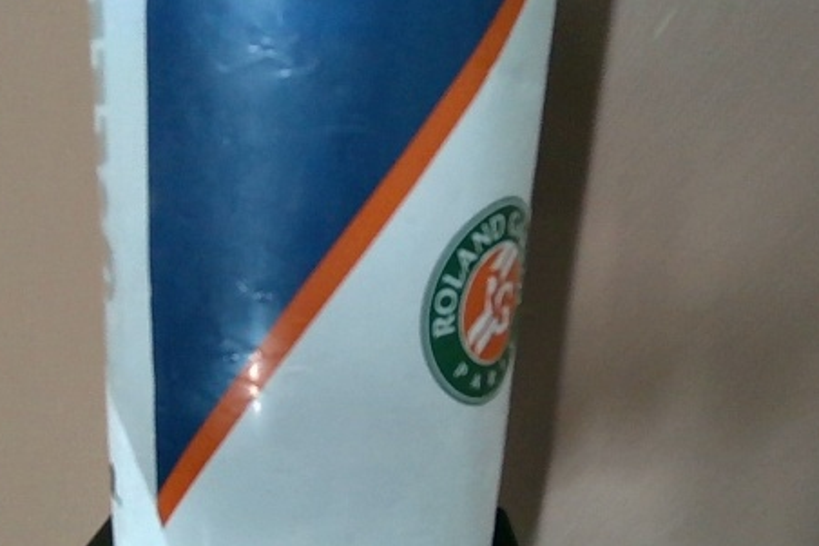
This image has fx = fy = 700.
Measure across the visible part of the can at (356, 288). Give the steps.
Actual size: about 6.1 cm
Edges: (109, 288), (522, 288)
Size in the image = 522 - 109 = 413 px
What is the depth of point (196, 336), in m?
0.095
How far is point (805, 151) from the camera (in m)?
0.131
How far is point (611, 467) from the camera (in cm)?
15.6
